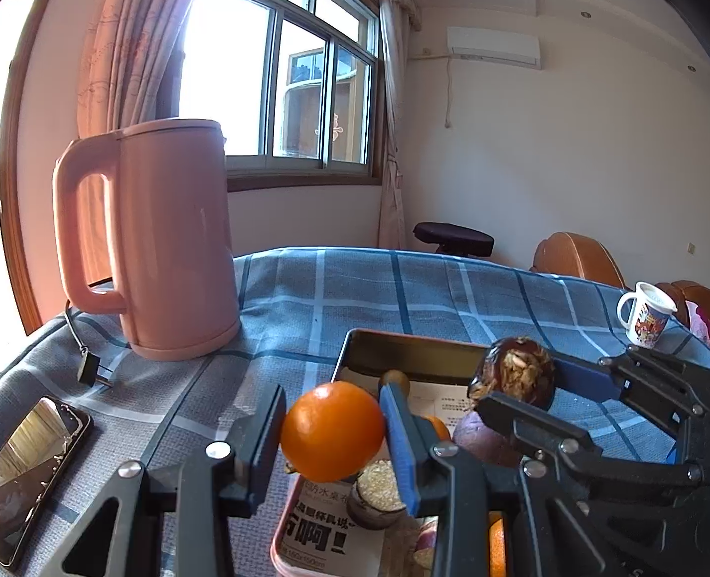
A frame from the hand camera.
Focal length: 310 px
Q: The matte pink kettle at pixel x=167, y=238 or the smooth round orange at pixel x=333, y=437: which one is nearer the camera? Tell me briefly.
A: The smooth round orange.
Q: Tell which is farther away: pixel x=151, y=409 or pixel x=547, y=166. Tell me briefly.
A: The farther one is pixel x=547, y=166.
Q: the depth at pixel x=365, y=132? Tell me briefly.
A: Roughly 213.4 centimeters.
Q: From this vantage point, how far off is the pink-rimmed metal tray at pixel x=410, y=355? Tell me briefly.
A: Roughly 25.0 centimeters from the viewpoint.
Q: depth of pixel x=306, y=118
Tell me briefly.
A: That's 158.0 centimeters.
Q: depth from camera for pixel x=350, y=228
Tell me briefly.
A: Estimated at 211.6 centimeters.
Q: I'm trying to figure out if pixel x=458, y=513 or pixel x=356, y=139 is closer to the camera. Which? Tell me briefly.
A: That's pixel x=458, y=513.
